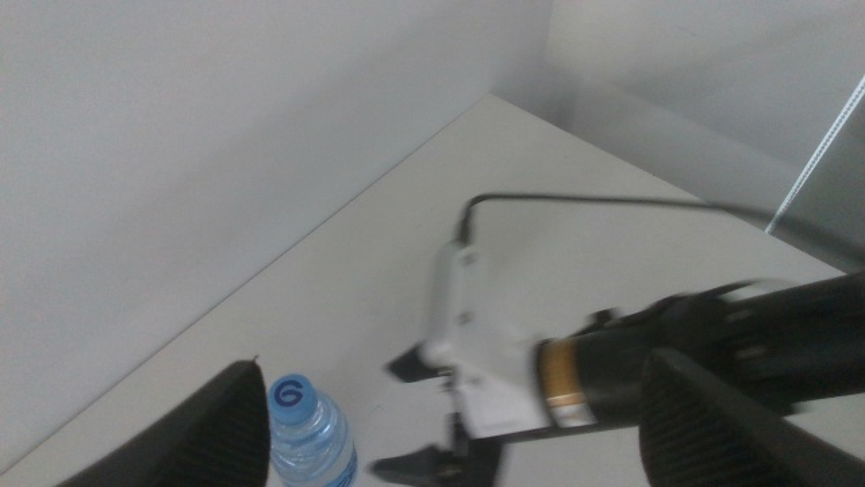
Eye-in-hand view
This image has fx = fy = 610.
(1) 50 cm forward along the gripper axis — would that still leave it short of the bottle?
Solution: No
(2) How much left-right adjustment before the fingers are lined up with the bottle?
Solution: Left 9.0 cm
